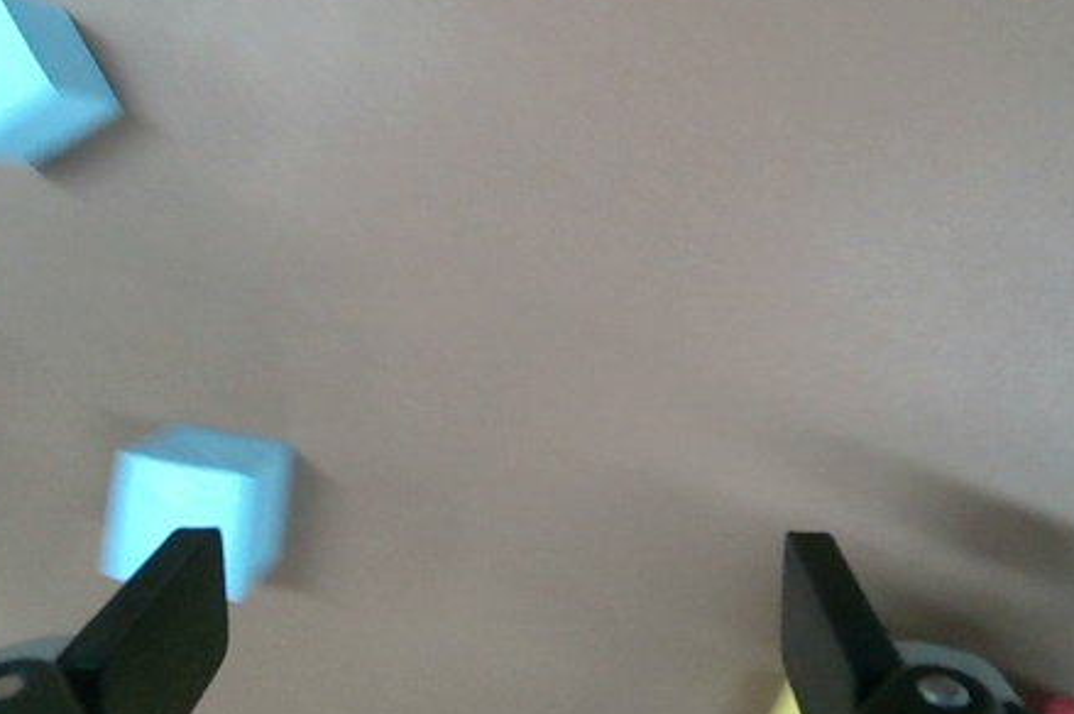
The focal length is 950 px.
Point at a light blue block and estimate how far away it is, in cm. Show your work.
Pixel: (189, 475)
Edges: (111, 496), (285, 525)
Size in pixels = sqrt((285 - 111)^2 + (525 - 496)^2) = 176 px
Actual size ≈ 8.5 cm
Depth = focal length * actual size / size in pixels = 950 * 8.5 / 176 = 45.9 cm
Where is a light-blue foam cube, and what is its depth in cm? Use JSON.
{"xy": [8, 84], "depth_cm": 43.5}
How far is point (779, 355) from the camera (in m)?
0.483
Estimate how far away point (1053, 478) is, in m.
0.479
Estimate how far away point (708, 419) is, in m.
0.485
